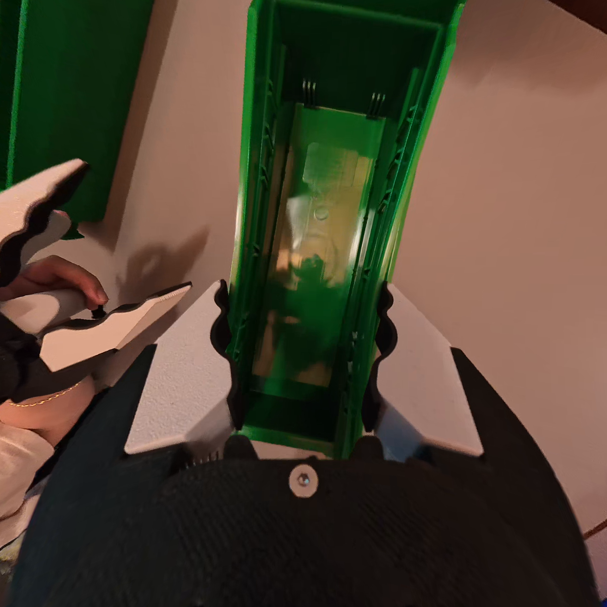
At what distance from the camera does the spot at pixel 109,89 appear (centimetres)? Answer in JSON. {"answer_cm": 23.5}
From where this photo was taken, how far away is the spot at pixel 355,254 (centimetres)? Answer in JSON. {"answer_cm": 20.4}
Is the spot at pixel 589,40 more distant from the camera than 10 centimetres? Answer in JSON. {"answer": true}
The spot at pixel 233,275 and the spot at pixel 291,322: which one is nearer to the camera? Answer in JSON. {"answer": "spot at pixel 233,275"}
What's the z-distance of the spot at pixel 370,75 from the camera (centimetres)? Answer in JSON. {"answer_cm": 16.7}
How far is the spot at pixel 366,319 from me, looking through this camera (centimetres)? Answer in JSON. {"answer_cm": 14.8}
